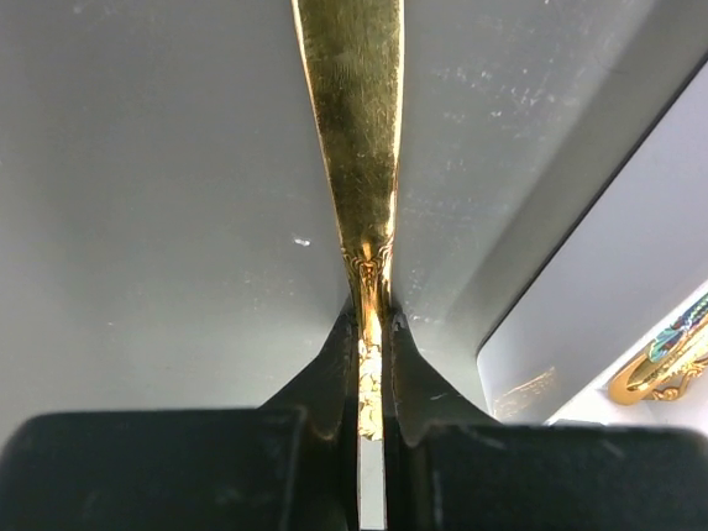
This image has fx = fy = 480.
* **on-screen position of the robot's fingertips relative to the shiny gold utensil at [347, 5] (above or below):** below
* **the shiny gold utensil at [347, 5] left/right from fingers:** left 0.005m
